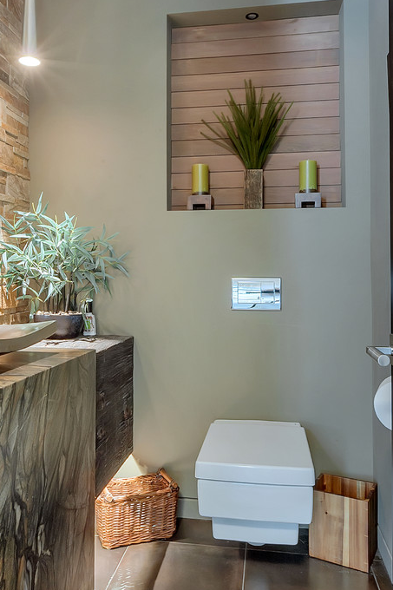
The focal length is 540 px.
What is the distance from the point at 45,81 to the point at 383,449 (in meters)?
2.10

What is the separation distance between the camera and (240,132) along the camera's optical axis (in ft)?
7.94

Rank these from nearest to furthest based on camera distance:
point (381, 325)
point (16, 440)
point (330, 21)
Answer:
point (16, 440) → point (381, 325) → point (330, 21)

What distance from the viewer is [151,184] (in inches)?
92.9

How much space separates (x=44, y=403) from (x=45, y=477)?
18cm

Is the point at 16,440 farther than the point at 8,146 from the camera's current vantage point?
No

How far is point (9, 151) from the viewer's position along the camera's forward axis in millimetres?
2271

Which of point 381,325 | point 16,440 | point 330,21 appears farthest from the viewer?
point 330,21

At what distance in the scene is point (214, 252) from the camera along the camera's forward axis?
2.32 metres

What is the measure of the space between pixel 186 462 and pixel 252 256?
0.93 meters

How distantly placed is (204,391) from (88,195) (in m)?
1.00

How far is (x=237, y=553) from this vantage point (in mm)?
2088

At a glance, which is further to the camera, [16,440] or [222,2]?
[222,2]

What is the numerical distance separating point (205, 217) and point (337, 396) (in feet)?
3.04

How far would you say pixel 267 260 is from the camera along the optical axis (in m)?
2.29

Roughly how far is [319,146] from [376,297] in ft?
2.53

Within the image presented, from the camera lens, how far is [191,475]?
2354 mm

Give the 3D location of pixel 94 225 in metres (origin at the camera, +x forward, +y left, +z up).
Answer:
(2.40, 0.46, 0.31)

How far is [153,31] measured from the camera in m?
2.36

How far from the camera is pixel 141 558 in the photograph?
6.65 feet

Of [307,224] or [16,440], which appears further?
[307,224]

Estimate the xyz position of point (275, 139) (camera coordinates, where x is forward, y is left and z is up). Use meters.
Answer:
(2.47, -0.36, 0.71)

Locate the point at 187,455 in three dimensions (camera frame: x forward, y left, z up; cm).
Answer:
(235, 4, -69)
